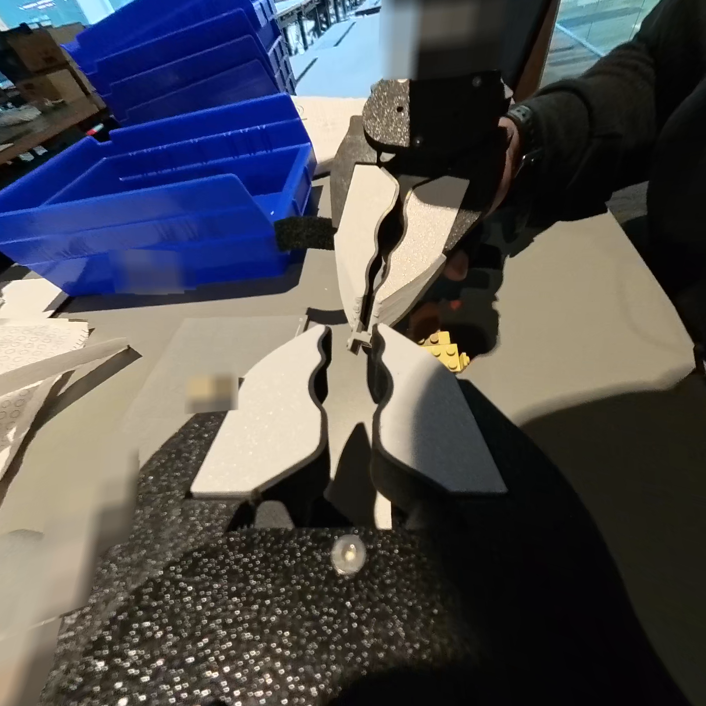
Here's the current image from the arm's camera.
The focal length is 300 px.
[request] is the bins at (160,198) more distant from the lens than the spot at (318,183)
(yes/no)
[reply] no
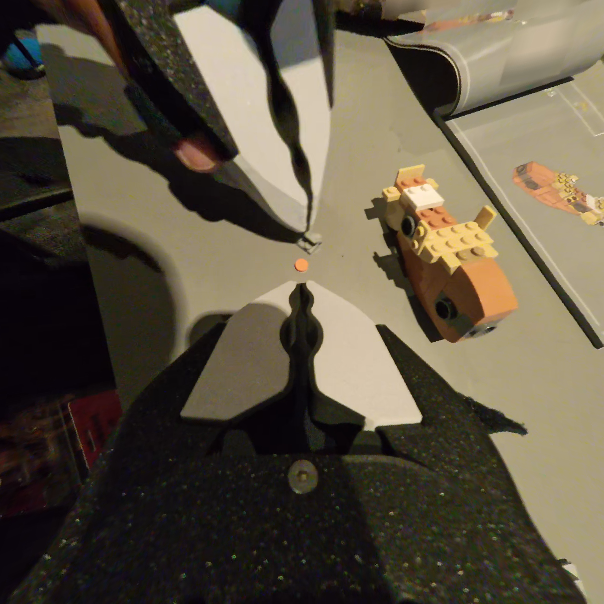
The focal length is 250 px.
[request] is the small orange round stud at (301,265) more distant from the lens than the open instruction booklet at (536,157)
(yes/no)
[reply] no
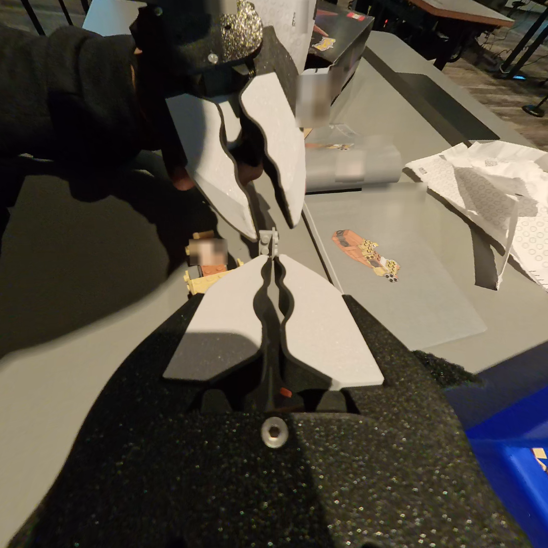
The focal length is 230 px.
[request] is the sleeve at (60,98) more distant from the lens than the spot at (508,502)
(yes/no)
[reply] yes
